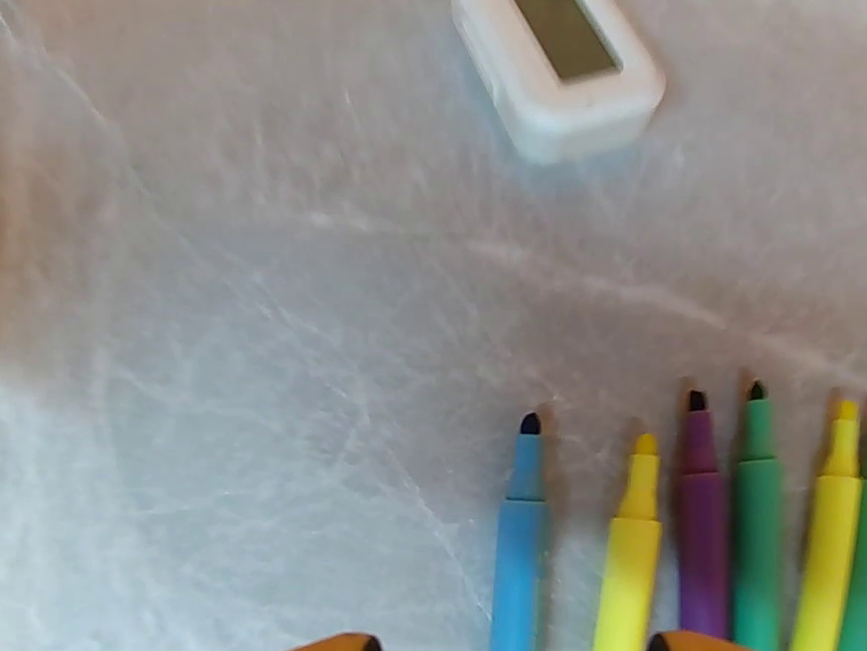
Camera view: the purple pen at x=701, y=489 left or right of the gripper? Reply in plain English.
With the gripper as reference, the purple pen at x=701, y=489 sits to the right.
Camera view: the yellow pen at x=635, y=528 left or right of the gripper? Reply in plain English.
With the gripper as reference, the yellow pen at x=635, y=528 sits to the right.
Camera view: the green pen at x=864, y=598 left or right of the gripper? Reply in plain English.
With the gripper as reference, the green pen at x=864, y=598 sits to the right.
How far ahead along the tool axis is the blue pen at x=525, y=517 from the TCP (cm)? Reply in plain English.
In the pointing direction, the distance still to close between the jaws and the blue pen at x=525, y=517 is 7.9 cm.
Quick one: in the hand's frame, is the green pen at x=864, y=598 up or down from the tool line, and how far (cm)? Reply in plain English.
For the arm to point straight at the green pen at x=864, y=598, its up/down shift in the tool frame is 7.5 cm down.
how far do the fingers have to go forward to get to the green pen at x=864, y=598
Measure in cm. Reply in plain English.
The approach-axis offset between the TCP and the green pen at x=864, y=598 is 5.5 cm.
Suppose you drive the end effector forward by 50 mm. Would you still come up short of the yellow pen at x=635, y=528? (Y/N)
Y
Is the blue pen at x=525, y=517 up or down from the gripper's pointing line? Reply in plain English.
To aim directly at the blue pen at x=525, y=517, the end effector must shift, in its own frame, down.
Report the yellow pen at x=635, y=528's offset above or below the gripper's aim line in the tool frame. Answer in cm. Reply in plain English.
The up/down offset of the yellow pen at x=635, y=528 from the tool axis, in the end effector's frame, is 5.3 cm down.
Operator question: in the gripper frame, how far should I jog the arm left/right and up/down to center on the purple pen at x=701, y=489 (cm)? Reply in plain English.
To center the purple pen at x=701, y=489 on the tool axis, the gripper moves 5.7 cm right and 4.6 cm down.
